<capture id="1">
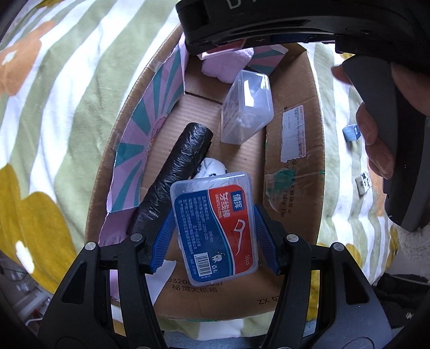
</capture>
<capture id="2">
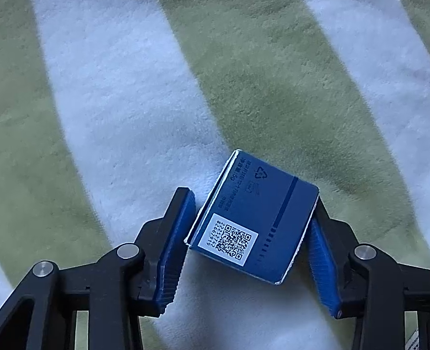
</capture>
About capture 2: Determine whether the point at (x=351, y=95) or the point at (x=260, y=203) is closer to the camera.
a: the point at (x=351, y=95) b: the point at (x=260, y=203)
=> b
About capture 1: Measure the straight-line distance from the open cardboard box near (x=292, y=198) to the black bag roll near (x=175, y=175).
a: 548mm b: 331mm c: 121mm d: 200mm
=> c
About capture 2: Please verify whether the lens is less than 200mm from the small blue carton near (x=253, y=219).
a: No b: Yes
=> b
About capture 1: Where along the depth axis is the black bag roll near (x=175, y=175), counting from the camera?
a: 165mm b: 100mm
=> a
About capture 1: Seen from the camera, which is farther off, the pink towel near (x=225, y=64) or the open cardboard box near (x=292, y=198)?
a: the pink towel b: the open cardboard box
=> a
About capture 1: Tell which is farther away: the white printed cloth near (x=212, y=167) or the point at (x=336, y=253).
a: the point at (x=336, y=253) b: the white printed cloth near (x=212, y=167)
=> b
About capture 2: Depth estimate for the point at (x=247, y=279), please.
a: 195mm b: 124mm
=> b
